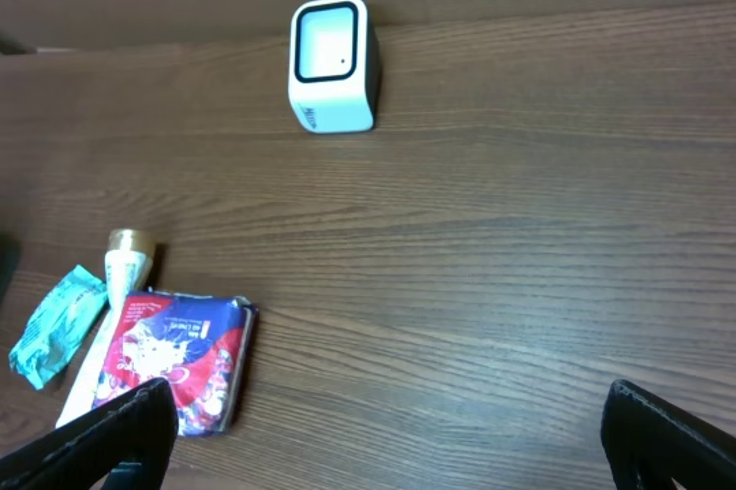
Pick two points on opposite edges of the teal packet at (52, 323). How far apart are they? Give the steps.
Actual size ~ 6.4 cm
Edges: (34, 311), (79, 341)
Size in the image = sqrt((79 - 34)**2 + (341 - 311)**2) = 54 px
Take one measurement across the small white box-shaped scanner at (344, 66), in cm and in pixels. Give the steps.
Actual size ~ 10.0 cm
Edges: (290, 66), (380, 66)
Size in the image = 380 - 290 = 90 px
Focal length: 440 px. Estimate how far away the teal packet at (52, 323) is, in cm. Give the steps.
Depth = focal length * actual size / size in the image = 440 * 6.4 / 54 = 52.1 cm
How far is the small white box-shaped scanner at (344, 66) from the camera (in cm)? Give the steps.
Depth = focal length * actual size / size in the image = 440 * 10.0 / 90 = 48.9 cm
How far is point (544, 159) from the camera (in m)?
0.438
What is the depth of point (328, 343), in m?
0.429
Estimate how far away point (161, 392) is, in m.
0.091
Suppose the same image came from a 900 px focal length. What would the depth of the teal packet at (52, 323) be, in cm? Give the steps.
Depth = focal length * actual size / size in the image = 900 * 6.4 / 54 = 106.7 cm
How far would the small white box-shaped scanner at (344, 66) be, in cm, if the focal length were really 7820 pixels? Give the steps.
Depth = focal length * actual size / size in the image = 7820 * 10.0 / 90 = 868.9 cm
